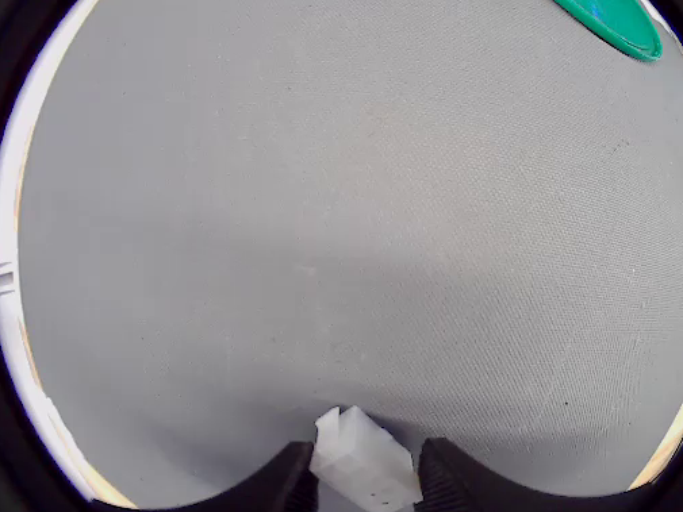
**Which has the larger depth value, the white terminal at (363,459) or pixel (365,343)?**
pixel (365,343)

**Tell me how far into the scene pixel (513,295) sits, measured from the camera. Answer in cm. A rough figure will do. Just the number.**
8

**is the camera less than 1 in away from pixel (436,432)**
No

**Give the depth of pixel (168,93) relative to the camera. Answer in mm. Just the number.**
91

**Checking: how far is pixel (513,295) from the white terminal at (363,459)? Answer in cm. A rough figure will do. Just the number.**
5

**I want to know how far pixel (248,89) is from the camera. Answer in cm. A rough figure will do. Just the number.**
9

